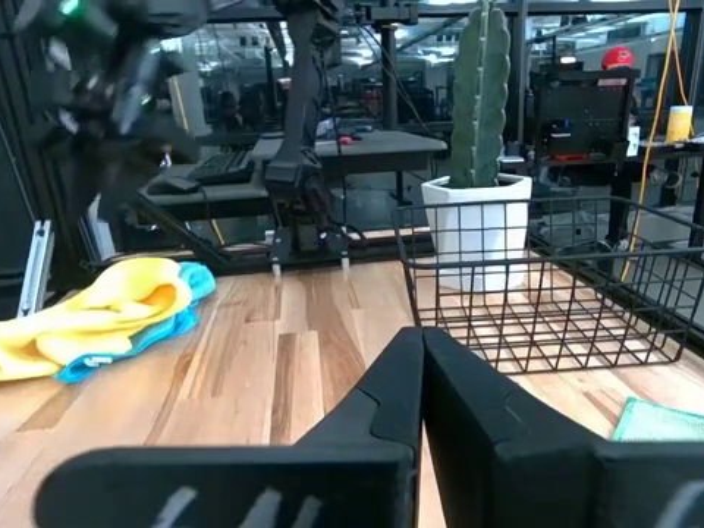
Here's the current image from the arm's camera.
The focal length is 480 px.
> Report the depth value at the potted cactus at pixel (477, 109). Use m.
0.591 m.
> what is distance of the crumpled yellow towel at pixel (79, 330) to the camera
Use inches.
19.5 in.
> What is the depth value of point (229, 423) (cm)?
39.6 cm.
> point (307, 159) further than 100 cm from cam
No.
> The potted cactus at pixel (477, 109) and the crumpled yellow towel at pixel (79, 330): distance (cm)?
51.7 cm.
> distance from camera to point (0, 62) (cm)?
65.3 cm.
